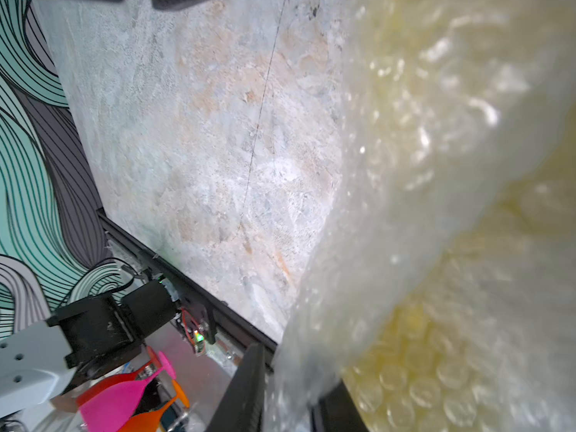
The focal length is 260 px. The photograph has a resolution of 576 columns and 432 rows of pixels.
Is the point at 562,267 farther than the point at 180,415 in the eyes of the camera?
No

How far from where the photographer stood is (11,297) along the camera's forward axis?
0.508 metres

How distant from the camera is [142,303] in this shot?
350 mm

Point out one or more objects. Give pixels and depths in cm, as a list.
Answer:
- pink goblet (116, 403): 56.2 cm
- orange goblet (144, 423): 57.0 cm

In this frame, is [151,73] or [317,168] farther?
[151,73]

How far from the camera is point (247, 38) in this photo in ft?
0.530

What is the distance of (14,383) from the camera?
0.235 m

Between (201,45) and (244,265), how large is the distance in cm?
17.7

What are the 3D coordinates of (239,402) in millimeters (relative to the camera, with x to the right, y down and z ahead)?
(-13, 46, 69)

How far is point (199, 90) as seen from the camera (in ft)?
0.680

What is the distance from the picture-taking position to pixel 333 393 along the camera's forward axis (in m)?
0.071

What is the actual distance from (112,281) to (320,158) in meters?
0.703

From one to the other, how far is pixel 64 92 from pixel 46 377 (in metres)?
0.433

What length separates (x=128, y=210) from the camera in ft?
1.409

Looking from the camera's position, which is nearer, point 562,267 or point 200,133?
point 562,267

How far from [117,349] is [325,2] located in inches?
14.88

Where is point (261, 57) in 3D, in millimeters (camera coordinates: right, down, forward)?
(-16, -92, 159)

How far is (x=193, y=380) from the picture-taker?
1.678 feet
